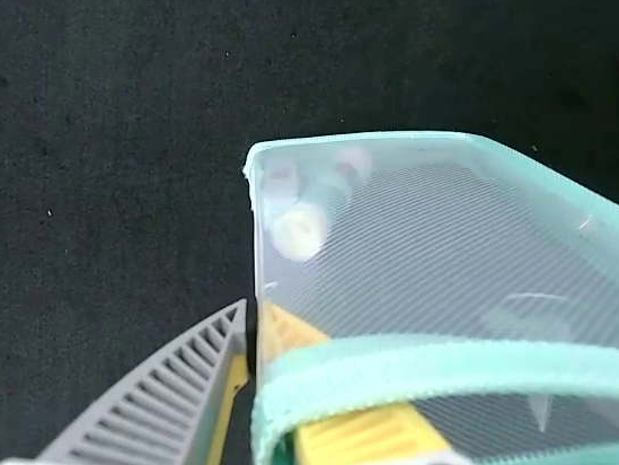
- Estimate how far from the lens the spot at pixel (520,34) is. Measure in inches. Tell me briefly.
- The spot at pixel (520,34) lies at roughly 11.2 inches from the camera.
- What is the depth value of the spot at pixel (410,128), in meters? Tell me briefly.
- The distance between the lens and the spot at pixel (410,128) is 0.282 meters.
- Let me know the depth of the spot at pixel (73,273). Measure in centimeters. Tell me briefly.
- The spot at pixel (73,273) appears at a camera distance of 27.0 centimeters.
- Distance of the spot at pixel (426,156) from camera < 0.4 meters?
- Yes.
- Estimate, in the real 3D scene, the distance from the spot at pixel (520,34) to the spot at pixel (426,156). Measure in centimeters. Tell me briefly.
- From the spot at pixel (520,34) to the spot at pixel (426,156) it is 8.9 centimeters.
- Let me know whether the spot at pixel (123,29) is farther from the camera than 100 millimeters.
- Yes.
